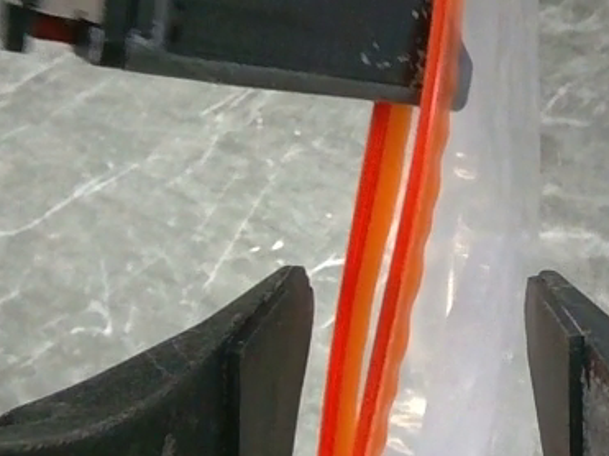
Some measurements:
(1) Based on this photo, what's the distance between point (214, 197) and point (10, 424) in centimetres? No need to be exact. Leave out the unit.
Solution: 36
(2) Based on this photo, what's the distance between point (150, 289) and point (207, 392) in centimetres? No need to be exact. Leave out the unit.
Solution: 35
(3) Based on this photo, what's the distance between point (552, 105) and point (578, 215) in centimetres? No need to be exact. Leave out the unit.
Solution: 7
(4) Depth estimate for point (10, 424), please. (in centimetres) No need to be exact. Leave out the unit.
Solution: 8
(5) How far back is point (214, 197) relative to point (596, 138), as seen by the camera in centimetres? No need to be exact. Leave out the unit.
Solution: 6
